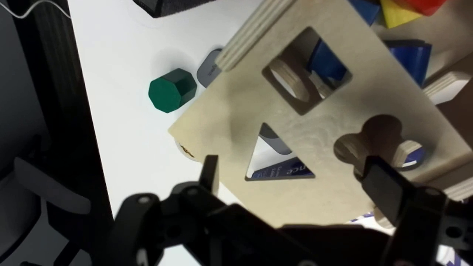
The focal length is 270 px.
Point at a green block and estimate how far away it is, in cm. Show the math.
Location: (173, 88)
Endpoints: (151, 101), (194, 80)
Size in the image = sqrt((194 - 151)^2 + (101 - 80)^2) = 48 px
Physical size: about 5.2 cm
Depth = focal length * physical size / size in the image = 270 * 5.2 / 48 = 29.2 cm
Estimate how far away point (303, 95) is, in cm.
19.7
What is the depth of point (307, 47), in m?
0.242
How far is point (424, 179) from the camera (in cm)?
15.2
